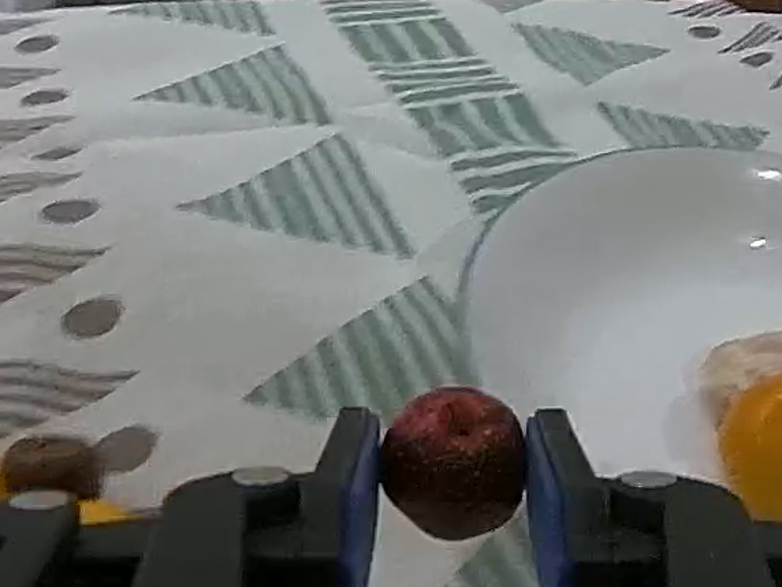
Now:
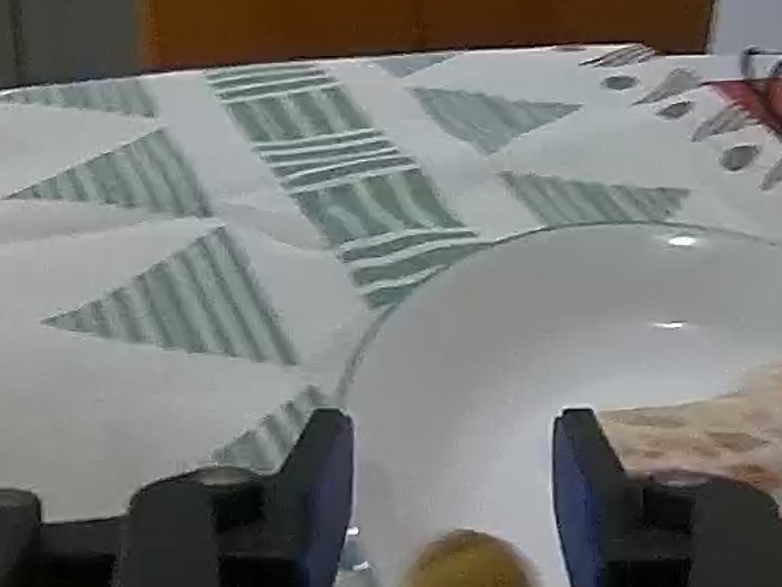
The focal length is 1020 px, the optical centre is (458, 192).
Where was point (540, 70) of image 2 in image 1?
[631, 15]
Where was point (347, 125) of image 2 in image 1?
[454, 52]
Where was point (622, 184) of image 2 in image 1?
[707, 121]
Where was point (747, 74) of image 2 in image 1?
out of view
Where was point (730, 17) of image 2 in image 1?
out of view
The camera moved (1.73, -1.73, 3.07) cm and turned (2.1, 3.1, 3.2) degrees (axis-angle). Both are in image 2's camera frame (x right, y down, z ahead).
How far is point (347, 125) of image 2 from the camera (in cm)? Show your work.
Match in image 1: (454, 52)
Lens distortion: small
With the camera's turn undone = (454, 52) rotated by (-2.1, -3.1, -3.2) degrees = (392, 92)
Shift in x = 392 - 347 = 45 px
Pixels from centre = 392 - 458 = -66 px
Depth = (focal length × move right - pixels from centre × move ahead) / shift = (1020 × 1.73 - (-66) × 3.07) / 45 = (1764.6 - (-202.62)) / 45 = 1967.22 / 45 = 43.7 cm
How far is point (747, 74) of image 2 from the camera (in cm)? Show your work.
Match in image 1: out of view, so can't triangulate
Depth ≈ 56.7 cm
